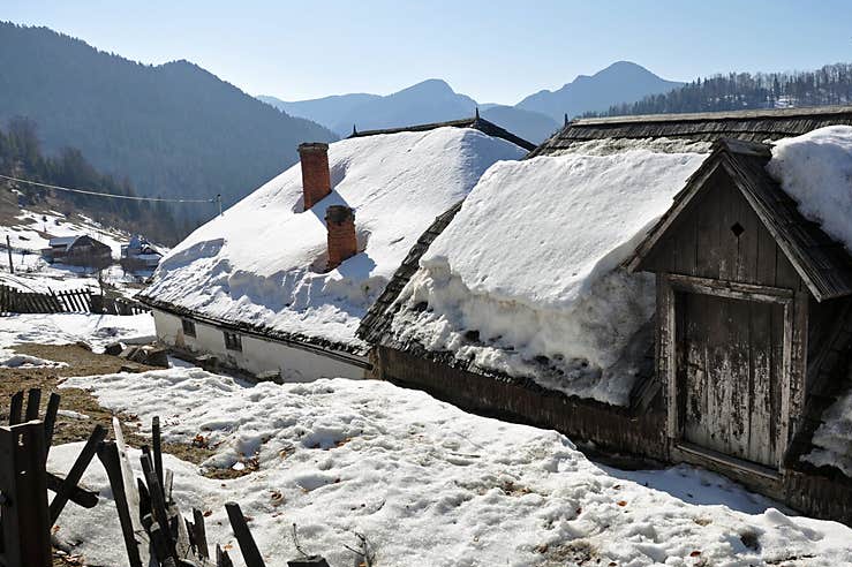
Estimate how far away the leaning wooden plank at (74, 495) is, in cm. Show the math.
Opposite edges: (47, 479), (97, 503)
True span: about 39.1 cm
Span in pixels = sqrt((97 - 47)^2 + (503 - 479)^2) = 55 px
Focal length: about 680 px
Depth = focal length * true span / span in pixels = 680 * 39.1 / 55 = 483.4 cm
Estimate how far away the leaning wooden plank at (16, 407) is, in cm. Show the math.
Opposite edges: (18, 391), (14, 425)
True span: about 24.0 cm
Span in pixels = sqrt((18 - 14)^2 + (425 - 391)^2) = 34 px
Depth = focal length * true span / span in pixels = 680 * 24.0 / 34 = 480.0 cm
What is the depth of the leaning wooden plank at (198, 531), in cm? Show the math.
Opposite edges: (194, 508), (200, 560)
True span: about 33.2 cm
Span in pixels = sqrt((200 - 194)^2 + (560 - 508)^2) = 52 px
Depth = focal length * true span / span in pixels = 680 * 33.2 / 52 = 434.2 cm
